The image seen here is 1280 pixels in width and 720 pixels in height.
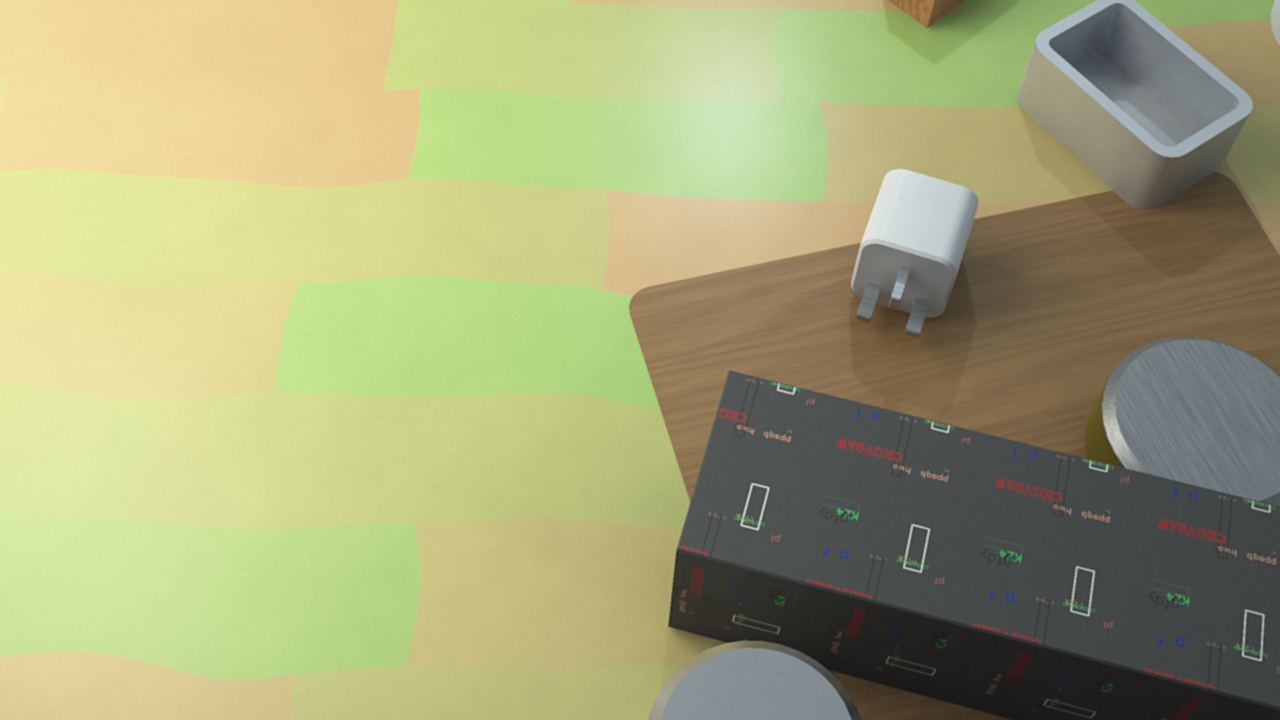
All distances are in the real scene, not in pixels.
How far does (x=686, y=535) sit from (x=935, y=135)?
0.954 feet

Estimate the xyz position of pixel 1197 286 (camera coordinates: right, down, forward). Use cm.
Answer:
(25.4, -3.3, 68.7)

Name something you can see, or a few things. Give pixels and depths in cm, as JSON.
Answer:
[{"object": "charger", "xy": [913, 246], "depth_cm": 63.9}]

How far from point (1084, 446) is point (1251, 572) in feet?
0.38

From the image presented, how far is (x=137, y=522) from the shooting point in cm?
61.0

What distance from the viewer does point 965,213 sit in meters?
0.65

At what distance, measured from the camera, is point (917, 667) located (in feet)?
1.83

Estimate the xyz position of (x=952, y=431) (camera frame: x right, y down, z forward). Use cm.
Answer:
(11.6, 2.7, 56.0)

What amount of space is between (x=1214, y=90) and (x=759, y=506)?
0.33 meters

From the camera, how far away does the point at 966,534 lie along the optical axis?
538 millimetres

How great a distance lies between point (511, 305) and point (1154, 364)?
275 mm

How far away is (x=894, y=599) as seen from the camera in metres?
0.52

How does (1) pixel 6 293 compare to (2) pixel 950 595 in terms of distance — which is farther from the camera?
(1) pixel 6 293

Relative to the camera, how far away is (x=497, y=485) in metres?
0.62

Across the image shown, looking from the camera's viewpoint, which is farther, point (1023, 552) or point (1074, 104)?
point (1074, 104)

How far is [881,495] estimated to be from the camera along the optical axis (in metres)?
0.55

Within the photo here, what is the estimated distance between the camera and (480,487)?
0.62 m

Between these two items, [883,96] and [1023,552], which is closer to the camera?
[1023,552]
